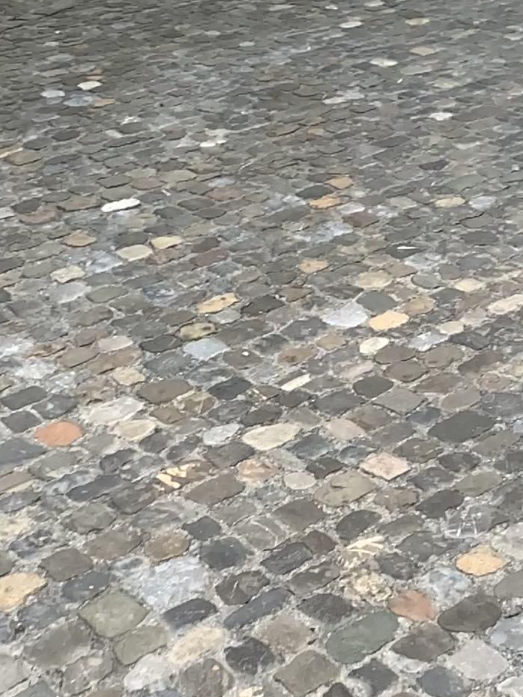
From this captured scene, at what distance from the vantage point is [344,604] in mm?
2153

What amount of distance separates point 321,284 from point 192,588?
53.6 inches

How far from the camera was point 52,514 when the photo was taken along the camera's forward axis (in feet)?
7.79

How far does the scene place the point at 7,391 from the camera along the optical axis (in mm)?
2807

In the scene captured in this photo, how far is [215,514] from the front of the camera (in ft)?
7.82

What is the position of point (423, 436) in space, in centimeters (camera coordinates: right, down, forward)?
(36, 20, 266)

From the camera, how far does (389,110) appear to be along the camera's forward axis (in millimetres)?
4808

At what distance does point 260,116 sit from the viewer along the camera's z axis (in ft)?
15.5

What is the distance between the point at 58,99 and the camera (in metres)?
4.94

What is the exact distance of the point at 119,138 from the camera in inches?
177

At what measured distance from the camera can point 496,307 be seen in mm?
3256

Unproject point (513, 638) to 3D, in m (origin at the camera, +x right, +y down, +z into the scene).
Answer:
(0.44, 0.51, 2.08)

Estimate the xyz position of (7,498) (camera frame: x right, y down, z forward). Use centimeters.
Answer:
(-52, 31, 242)
